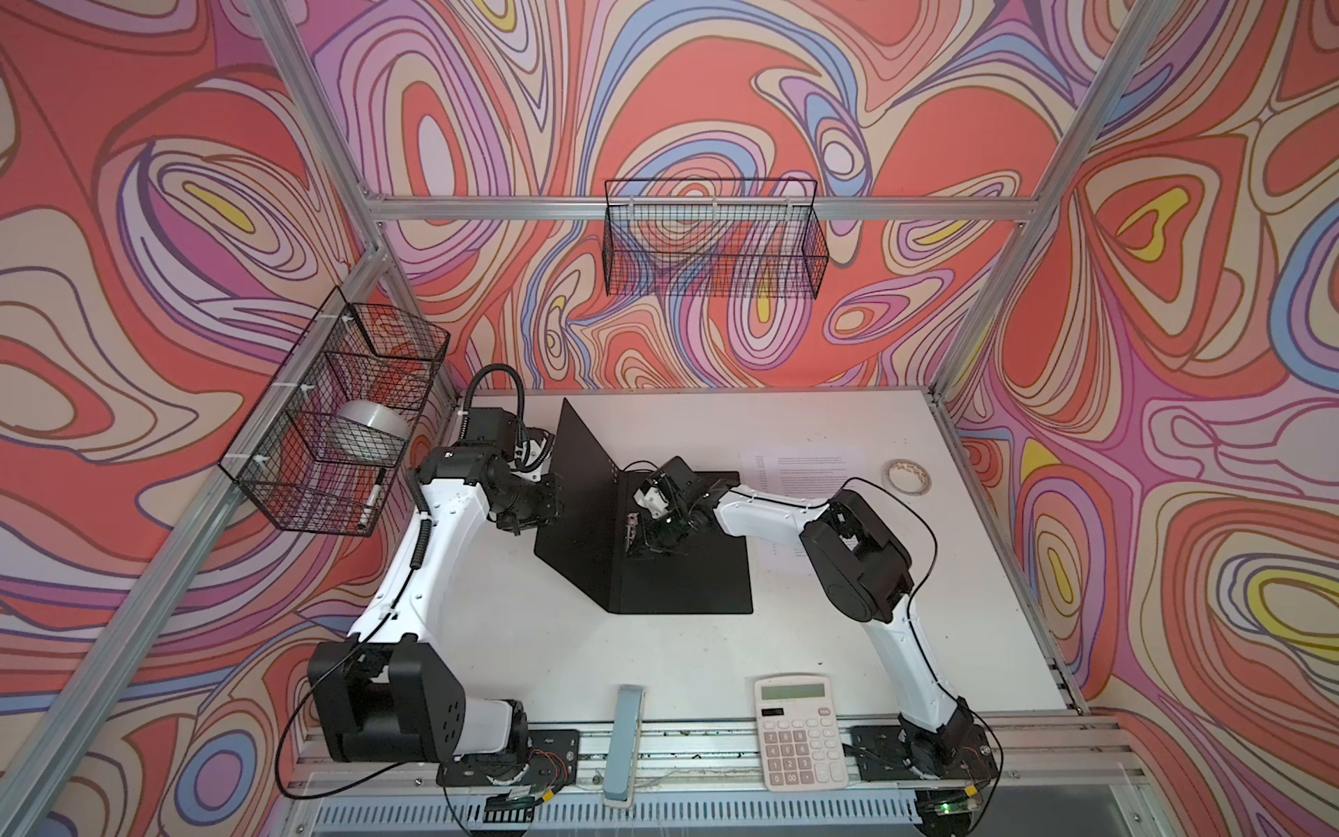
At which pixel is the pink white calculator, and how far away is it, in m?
(803, 748), 0.738 m
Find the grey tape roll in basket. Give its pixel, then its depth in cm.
(363, 427), 70.6 cm
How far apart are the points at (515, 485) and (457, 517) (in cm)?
15.9
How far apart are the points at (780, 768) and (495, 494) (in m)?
0.555
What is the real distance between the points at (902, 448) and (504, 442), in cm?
86.6
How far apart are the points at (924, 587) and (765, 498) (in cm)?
21.5
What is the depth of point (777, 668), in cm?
82.8
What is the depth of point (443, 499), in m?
0.524
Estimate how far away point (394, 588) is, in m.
0.450
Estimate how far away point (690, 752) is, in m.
0.761
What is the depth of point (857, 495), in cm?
60.8
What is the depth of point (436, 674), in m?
0.417
